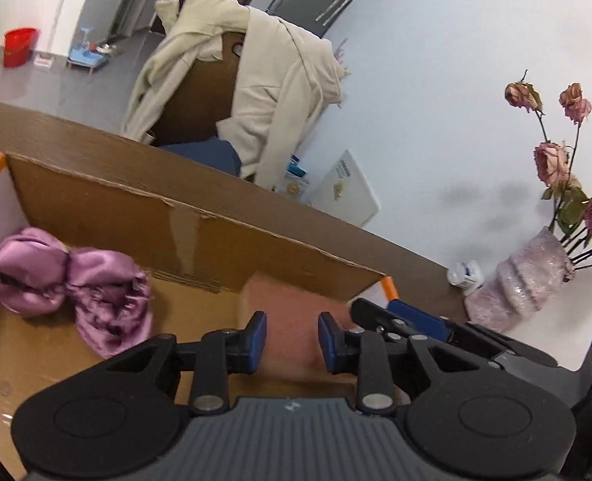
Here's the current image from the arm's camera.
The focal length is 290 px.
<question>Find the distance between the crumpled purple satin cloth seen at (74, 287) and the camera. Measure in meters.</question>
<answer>Somewhere near 0.130 m.</answer>
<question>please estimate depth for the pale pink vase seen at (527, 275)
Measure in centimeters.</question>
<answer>I'd estimate 39.3 cm.</answer>
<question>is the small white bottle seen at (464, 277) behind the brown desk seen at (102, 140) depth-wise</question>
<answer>yes</answer>
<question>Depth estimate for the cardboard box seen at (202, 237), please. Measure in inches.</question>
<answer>7.7 in.</answer>
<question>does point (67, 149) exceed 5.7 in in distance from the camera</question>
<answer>yes</answer>
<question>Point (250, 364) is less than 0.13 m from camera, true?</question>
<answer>yes</answer>
